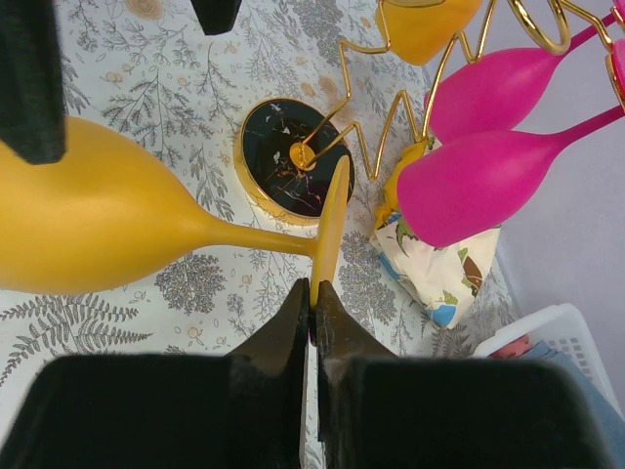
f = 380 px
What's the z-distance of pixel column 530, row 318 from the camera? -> 17.6 inches.
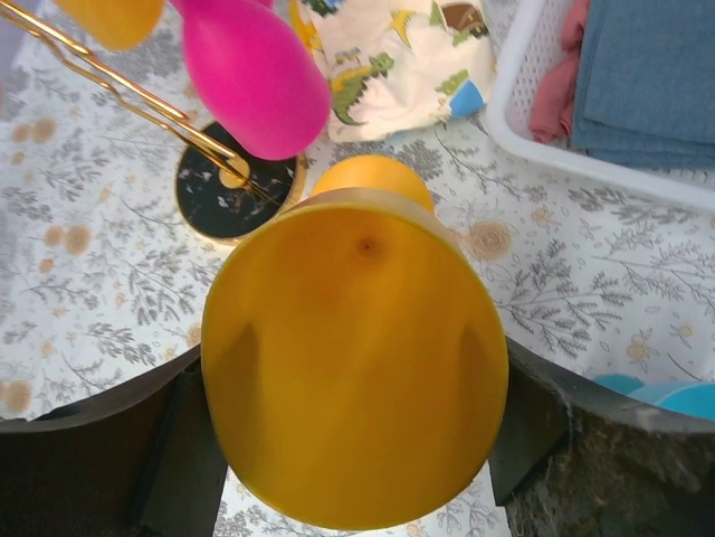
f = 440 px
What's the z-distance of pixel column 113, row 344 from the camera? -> 19.8 inches.
